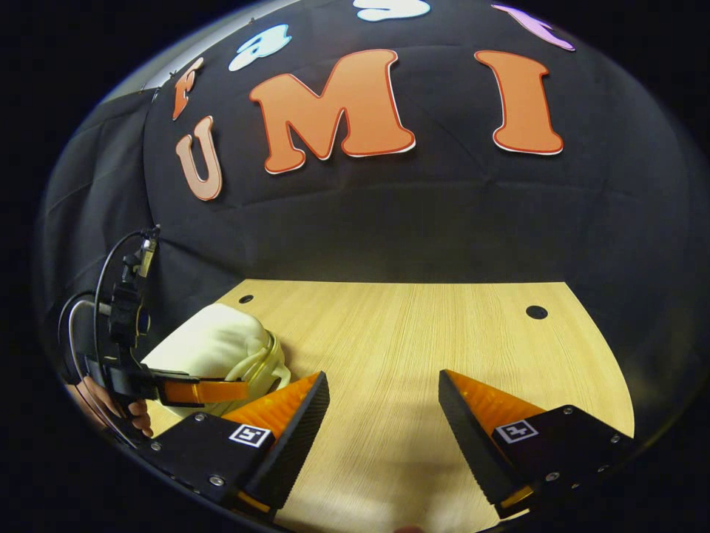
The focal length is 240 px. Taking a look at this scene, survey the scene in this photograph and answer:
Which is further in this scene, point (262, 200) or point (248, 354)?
point (262, 200)

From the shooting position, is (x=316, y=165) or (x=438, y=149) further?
(x=316, y=165)

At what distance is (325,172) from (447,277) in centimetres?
42.1

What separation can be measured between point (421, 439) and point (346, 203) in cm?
53.4

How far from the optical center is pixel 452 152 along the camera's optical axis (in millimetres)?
373

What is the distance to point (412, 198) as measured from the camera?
464 millimetres

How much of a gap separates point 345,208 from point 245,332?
36.3 centimetres

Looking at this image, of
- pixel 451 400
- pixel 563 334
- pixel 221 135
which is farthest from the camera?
pixel 221 135

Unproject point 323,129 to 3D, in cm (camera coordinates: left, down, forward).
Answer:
(7.3, -32.1, 41.3)

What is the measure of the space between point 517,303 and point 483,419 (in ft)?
1.678

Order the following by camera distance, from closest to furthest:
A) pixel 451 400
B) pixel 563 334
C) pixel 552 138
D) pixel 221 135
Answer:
pixel 451 400
pixel 552 138
pixel 563 334
pixel 221 135

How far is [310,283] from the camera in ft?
2.407

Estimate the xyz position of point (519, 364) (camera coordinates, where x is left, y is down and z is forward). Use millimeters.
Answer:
(-295, 203, 317)

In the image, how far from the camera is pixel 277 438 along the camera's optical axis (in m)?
0.071

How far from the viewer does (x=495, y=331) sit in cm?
41.1

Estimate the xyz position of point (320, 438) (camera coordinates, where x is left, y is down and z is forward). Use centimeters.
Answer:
(6.3, 30.2, 27.4)

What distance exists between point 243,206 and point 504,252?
27.67 inches

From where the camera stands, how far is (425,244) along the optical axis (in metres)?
0.531

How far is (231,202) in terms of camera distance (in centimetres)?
61.2

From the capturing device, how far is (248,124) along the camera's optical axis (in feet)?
1.467

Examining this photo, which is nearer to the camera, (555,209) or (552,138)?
(552,138)

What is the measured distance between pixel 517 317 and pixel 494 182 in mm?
336

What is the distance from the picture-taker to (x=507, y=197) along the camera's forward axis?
0.388m
